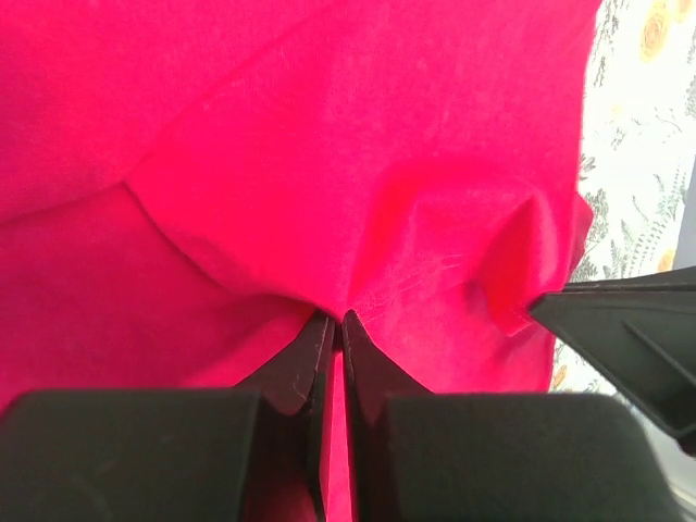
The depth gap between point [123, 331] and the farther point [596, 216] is 16.2 cm.
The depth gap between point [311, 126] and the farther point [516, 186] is 4.1 cm.
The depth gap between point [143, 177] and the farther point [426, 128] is 5.2 cm.
